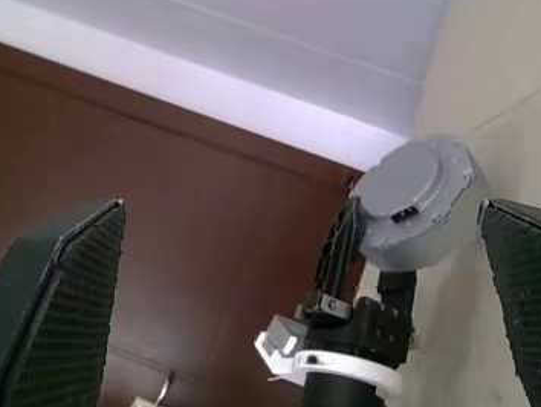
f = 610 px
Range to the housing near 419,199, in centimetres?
Roughly 35.0cm from the viewpoint.
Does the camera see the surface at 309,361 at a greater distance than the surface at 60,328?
yep
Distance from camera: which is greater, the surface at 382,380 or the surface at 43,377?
Looks like the surface at 382,380.
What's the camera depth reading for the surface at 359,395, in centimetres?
Depth: 33.6cm.
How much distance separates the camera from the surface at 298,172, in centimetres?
The depth is 125.2cm.
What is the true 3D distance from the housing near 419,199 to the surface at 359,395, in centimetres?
Around 11.3cm.
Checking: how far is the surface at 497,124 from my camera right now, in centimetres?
It's about 40.6cm away.
